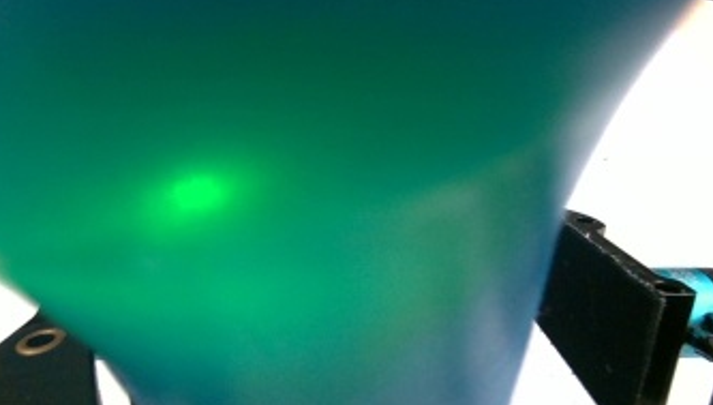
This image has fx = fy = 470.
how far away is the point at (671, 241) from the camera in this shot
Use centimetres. 19.1 cm
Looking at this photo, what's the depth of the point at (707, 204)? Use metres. 0.202 m
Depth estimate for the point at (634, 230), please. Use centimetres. 19.5 cm
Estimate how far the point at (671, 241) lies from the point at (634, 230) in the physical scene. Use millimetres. 13 mm
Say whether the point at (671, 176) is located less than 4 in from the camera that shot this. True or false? false
